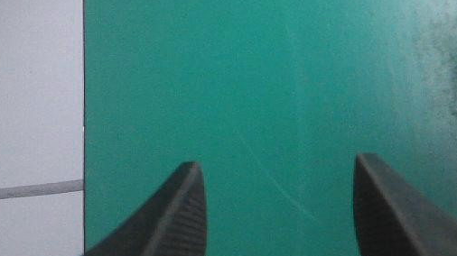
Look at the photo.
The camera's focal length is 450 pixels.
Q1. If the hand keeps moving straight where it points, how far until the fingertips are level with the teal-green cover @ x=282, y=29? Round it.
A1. Estimated 0.24 m.

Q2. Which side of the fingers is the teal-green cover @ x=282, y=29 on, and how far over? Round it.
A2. Probably 0.01 m right.

